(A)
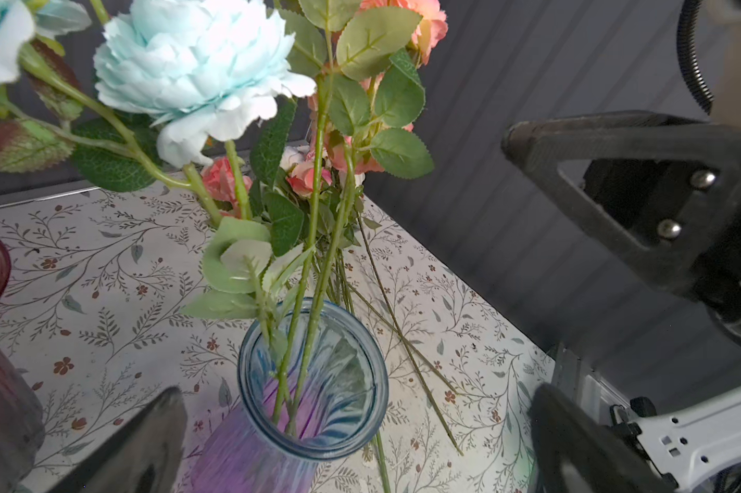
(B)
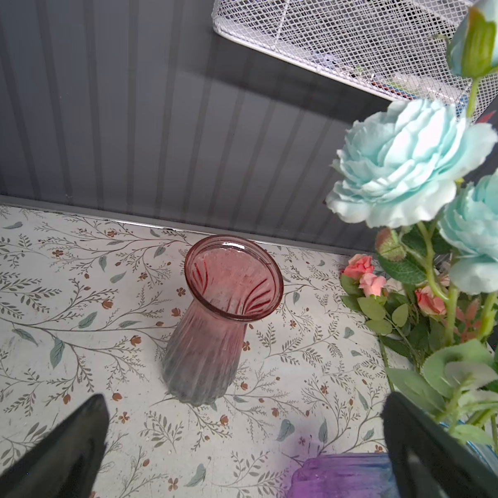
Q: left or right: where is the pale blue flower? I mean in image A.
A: left
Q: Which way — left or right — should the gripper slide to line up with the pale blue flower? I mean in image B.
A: right
